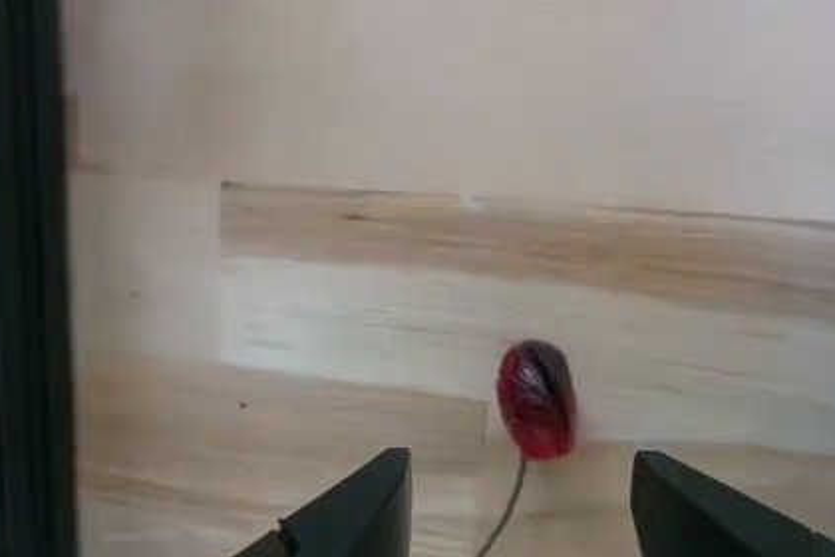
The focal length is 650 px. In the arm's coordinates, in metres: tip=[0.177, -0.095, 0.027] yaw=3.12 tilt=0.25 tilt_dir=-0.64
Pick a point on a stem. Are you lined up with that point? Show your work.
Stem: at (519, 482)
Going straight down, the gripper lands at: (536, 441)
Error right in the image ≈ -0.005 m
Error up in the image ≈ -0.015 m
Image right, in the arm's axes = (cos(yaw), sin(yaw)) = (cos(3.12), sin(3.12)) = (-1.000, 0.022)
Image up, in the arm's axes = (-sin(yaw), cos(yaw)) = (-0.022, -1.000)
Move = error right × image right + error up × image up = -0.005 × (-1.000, 0.022) + (-0.015) × (-0.022, -1.000) = (0.005, 0.015) m
New position = tip + move = (0.177, -0.095) + (0.005, 0.015) = (0.182, -0.080) m
Length of the move = √(0.005² + 0.015²) = 0.016 m
Lined up (within 0.02 m)? 0.016 < 0.02, so yes
